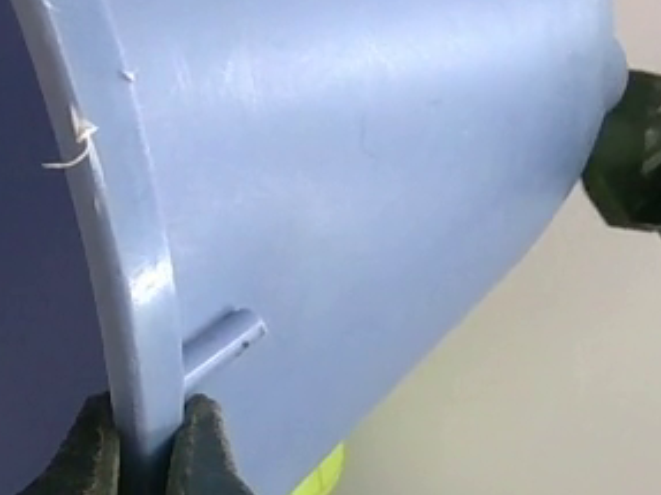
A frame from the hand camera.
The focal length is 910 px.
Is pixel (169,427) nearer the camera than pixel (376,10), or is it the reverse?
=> Pixel (169,427).
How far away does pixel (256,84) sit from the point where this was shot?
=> 13.4 centimetres.
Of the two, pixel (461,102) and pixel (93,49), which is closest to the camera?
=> Pixel (93,49).
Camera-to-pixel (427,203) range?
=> 18.7 centimetres.
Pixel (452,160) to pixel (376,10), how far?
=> 4.1 centimetres.
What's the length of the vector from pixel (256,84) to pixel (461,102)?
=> 6.9 centimetres.
